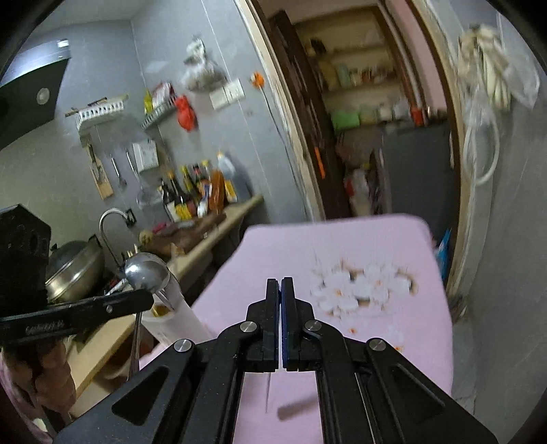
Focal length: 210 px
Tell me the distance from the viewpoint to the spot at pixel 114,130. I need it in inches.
It's 30.1 in away.
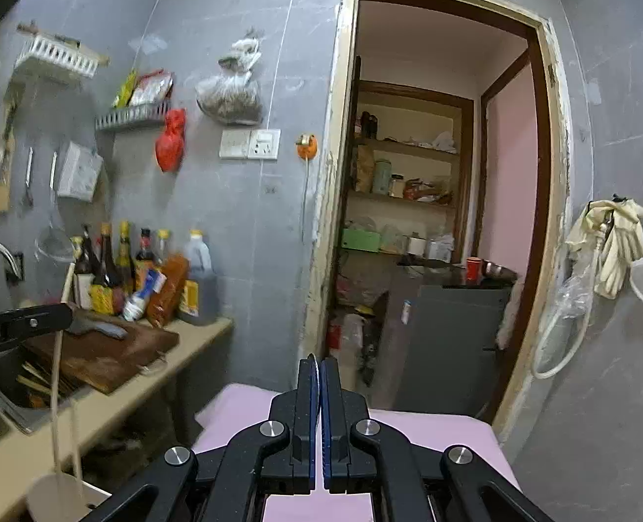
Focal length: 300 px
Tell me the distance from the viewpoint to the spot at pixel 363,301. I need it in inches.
It's 79.5 in away.
